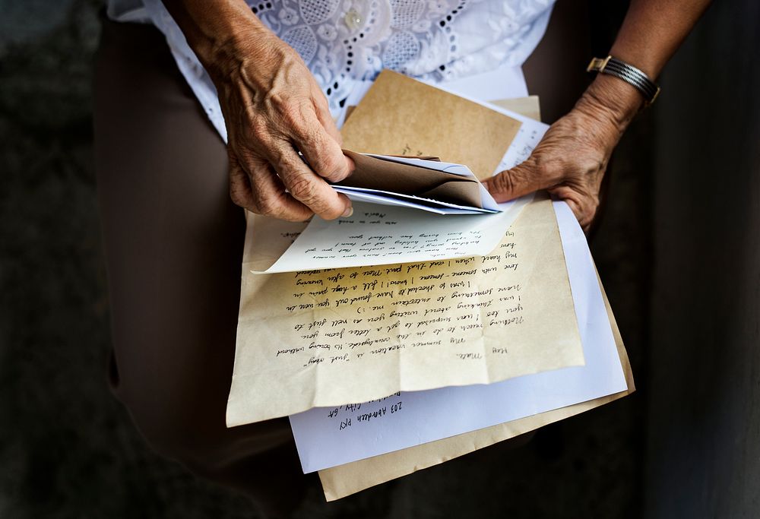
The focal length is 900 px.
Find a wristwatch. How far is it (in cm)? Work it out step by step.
Position in the image: (626, 76)
Endpoints: (593, 58), (659, 93)
Size in the image = √((659 - 593)² + (93 - 58)²) = 75 px
Real size ≈ 5.2 cm
Depth = focal length · real size / size in the image = 900 · 5.2 / 75 = 62.4 cm
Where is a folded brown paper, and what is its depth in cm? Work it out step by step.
Position in the image: (428, 125)
Endpoints: (353, 111), (511, 140)
Size in the image = √((511 - 353)² + (140 - 111)²) = 161 px
Real size ≈ 11.4 cm
Depth = focal length · real size / size in the image = 900 · 11.4 / 161 = 63.7 cm
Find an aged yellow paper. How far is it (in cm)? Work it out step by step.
Position in the image: (400, 325)
Endpoints: (236, 352), (571, 295)
Size in the image = √((571 - 236)² + (352 - 295)²) = 340 px
Real size ≈ 20.8 cm
Depth = focal length · real size / size in the image = 900 · 20.8 / 340 = 55.1 cm
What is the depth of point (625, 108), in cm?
62.9
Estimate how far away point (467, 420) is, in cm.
56.0
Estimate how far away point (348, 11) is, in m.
0.64
